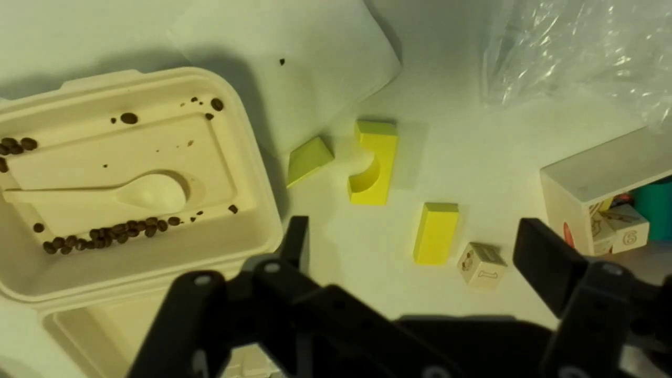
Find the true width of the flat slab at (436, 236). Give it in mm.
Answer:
35 mm
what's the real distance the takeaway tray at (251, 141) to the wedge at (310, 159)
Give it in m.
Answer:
Close to 0.047 m.
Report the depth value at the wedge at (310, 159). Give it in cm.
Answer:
About 28.9 cm from the camera.
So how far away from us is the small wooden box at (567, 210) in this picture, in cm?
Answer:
The small wooden box at (567, 210) sits about 32.1 cm away.
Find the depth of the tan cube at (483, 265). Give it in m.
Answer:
0.355 m or so.
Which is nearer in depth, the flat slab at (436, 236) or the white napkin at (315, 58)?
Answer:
The white napkin is nearer the lens.
